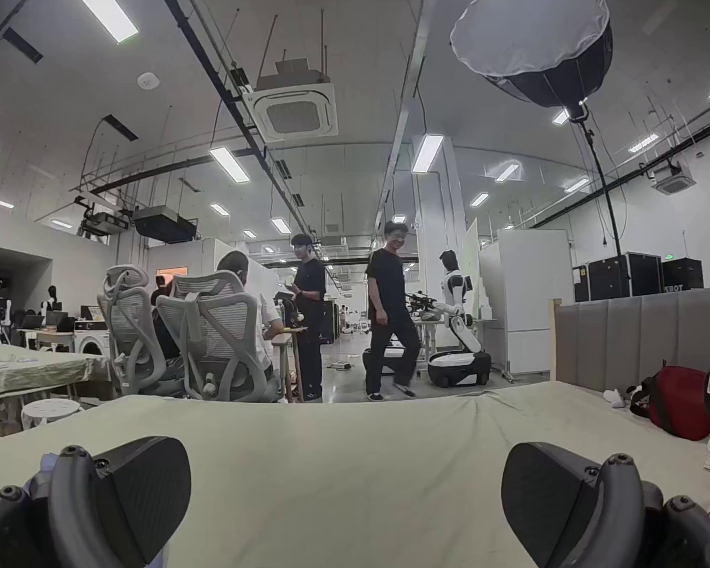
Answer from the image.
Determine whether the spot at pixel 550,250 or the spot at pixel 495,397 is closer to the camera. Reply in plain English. The spot at pixel 495,397 is nearer.
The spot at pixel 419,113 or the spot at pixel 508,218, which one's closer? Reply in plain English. That's the spot at pixel 419,113.
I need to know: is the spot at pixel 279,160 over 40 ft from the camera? no
